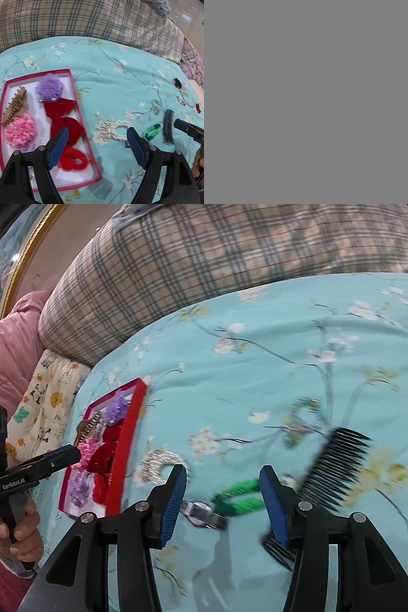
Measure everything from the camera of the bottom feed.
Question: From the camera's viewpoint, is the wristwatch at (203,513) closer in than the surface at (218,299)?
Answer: yep

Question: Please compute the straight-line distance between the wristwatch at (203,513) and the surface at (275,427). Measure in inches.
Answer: 5.0 in or so.

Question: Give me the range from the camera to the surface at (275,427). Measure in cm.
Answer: 21.1 cm or so.

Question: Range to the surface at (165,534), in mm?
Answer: Roughly 66 mm.

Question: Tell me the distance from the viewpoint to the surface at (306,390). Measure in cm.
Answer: Approximately 20.9 cm.

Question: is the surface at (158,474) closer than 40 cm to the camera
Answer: yep

